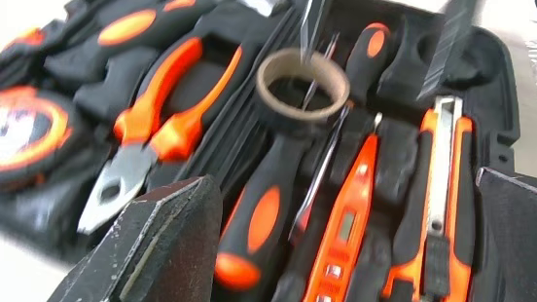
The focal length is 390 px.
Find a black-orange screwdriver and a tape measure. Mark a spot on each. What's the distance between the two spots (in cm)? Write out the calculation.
Black-orange screwdriver: at (424, 294), depth ≈ 16.4 cm
Tape measure: at (42, 126), depth ≈ 18.1 cm
Gap across the image ≈ 19.1 cm
Depth gap = 18.1 - 16.4 = 1.7 cm
Distance = √(gap across the image² + depth gap²) = √(19.1² + 1.7²) = 19.2 cm
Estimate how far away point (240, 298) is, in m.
0.15
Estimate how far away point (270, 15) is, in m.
0.26
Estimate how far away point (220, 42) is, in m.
0.24
